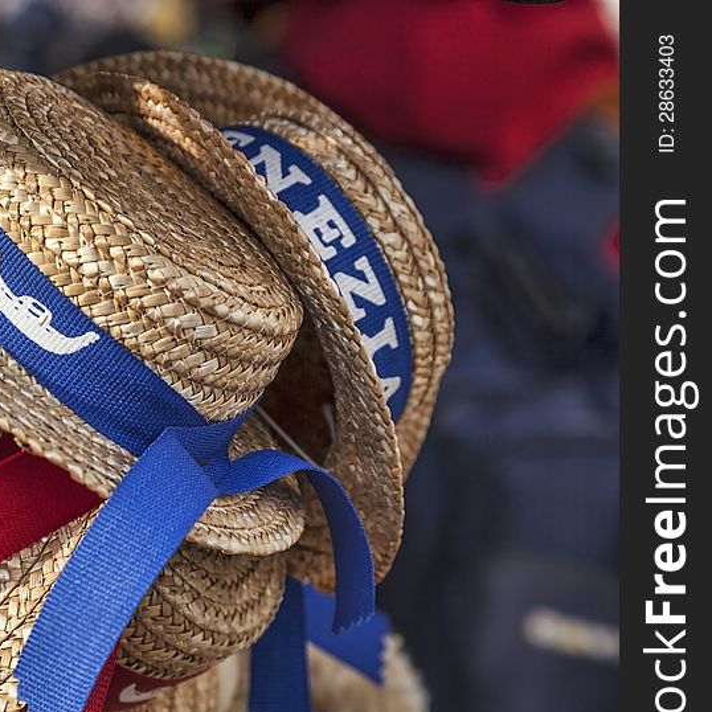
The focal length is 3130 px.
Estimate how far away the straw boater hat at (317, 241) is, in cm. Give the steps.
Edge pixels: (73, 66), (385, 576)
True size ≈ 26.2 cm
Apparent size = √((385 − 73)² + (576 − 66)²) = 598 px
Depth = focal length × true size ÷ apparent size = 3130 × 26.2 ÷ 598 = 137.1 cm
